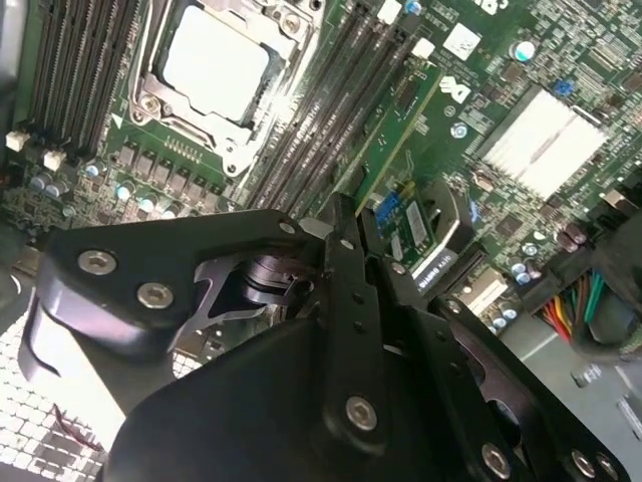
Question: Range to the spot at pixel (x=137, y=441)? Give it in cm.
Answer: 5 centimeters

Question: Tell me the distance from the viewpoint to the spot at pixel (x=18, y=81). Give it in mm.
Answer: 209 millimeters

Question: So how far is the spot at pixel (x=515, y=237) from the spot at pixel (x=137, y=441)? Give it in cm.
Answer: 23 centimeters

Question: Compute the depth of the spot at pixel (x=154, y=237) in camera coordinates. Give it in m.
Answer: 0.09 meters

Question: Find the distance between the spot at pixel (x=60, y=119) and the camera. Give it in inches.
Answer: 8 inches

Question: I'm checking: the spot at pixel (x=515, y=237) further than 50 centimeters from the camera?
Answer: no

